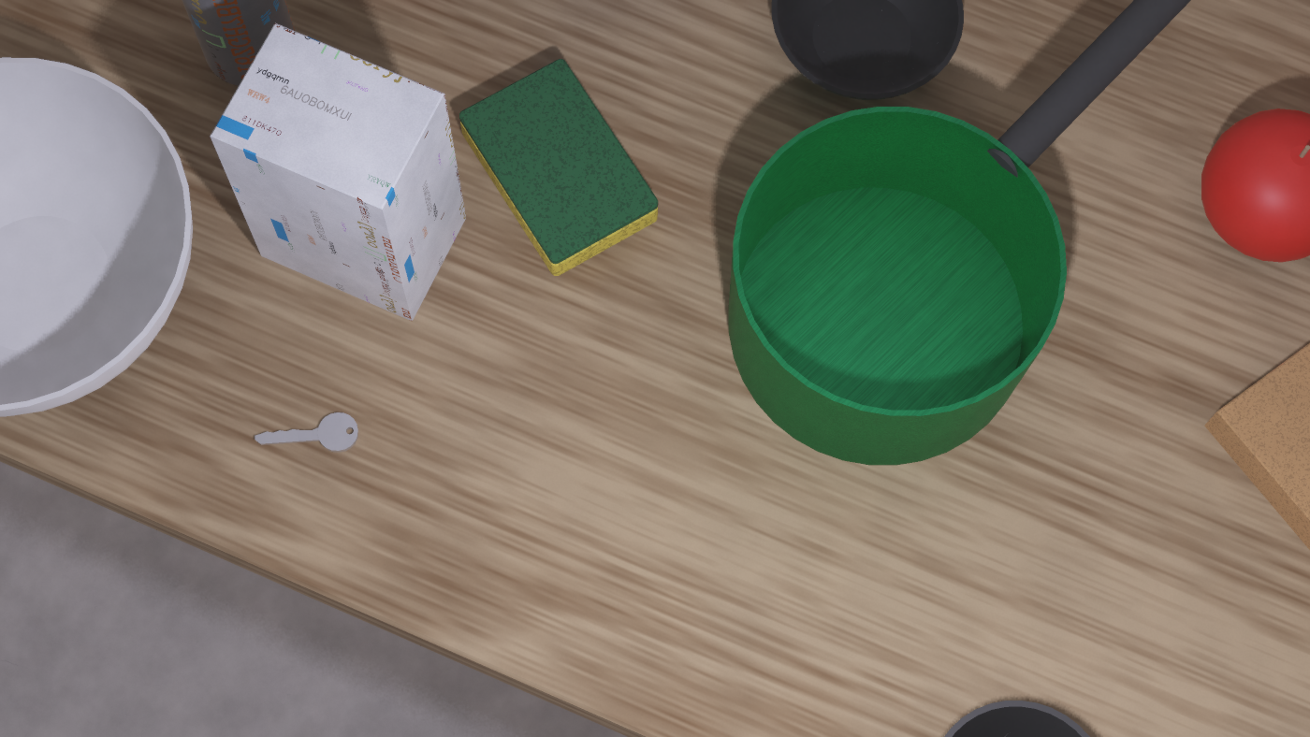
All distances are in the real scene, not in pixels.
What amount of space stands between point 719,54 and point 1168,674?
427 mm

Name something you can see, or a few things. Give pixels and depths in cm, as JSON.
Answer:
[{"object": "box", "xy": [342, 170], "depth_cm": 99.7}, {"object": "pot", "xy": [909, 266], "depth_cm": 114.9}]

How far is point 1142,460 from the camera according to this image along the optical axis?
44.02 inches

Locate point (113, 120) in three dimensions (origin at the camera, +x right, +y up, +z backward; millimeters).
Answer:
(-292, 134, -1117)

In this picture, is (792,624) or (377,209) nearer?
(377,209)

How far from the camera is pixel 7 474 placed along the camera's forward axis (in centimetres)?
206.3

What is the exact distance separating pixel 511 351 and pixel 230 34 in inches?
8.99

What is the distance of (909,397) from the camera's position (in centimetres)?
112.3

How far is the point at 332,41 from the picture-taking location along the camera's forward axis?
119.2 cm

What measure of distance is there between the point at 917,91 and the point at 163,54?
0.433 metres

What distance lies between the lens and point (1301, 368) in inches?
43.66

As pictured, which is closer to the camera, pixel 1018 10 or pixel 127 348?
pixel 127 348

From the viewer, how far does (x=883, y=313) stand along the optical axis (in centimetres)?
113.9

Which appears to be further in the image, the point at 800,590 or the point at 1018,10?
the point at 1018,10

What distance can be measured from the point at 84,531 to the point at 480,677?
42.0 cm

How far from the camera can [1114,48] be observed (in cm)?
107.7

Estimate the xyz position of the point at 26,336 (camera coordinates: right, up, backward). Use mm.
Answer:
(-342, 18, -1126)

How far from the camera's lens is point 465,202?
1.161 meters
